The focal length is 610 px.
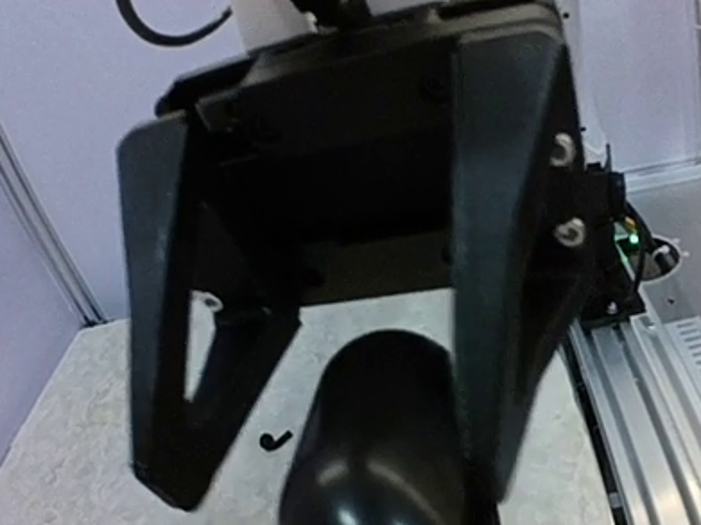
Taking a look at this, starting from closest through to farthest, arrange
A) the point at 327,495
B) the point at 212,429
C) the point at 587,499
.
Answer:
the point at 327,495 → the point at 212,429 → the point at 587,499

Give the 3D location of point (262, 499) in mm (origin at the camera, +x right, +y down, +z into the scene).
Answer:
(-82, 212, 521)

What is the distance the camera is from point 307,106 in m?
0.124

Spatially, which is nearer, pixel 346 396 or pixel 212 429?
pixel 346 396

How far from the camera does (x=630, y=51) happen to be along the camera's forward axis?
0.707 m

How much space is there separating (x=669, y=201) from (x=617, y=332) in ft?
0.862

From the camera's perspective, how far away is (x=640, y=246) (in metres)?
0.634

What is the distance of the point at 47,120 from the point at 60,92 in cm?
5.3

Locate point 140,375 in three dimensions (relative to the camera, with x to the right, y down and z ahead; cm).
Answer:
(-3.7, 1.9, 10.2)

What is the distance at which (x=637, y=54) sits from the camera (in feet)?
2.325

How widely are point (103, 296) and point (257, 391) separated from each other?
0.945 meters

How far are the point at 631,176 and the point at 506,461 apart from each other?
2.666ft

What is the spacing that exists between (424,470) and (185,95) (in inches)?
4.42

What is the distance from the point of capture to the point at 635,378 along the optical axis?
49.5cm

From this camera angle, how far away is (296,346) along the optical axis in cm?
70.2

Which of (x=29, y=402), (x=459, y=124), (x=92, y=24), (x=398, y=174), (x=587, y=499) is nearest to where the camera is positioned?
(x=459, y=124)

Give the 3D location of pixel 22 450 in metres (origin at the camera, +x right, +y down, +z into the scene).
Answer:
(-0.438, 0.241, 0.704)

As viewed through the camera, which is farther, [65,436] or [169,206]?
[65,436]

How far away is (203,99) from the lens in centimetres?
13.1

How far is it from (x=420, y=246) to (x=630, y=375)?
437 millimetres

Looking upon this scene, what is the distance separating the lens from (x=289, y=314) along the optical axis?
0.157 metres

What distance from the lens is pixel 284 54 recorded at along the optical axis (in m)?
0.131

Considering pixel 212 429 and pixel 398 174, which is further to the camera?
pixel 398 174
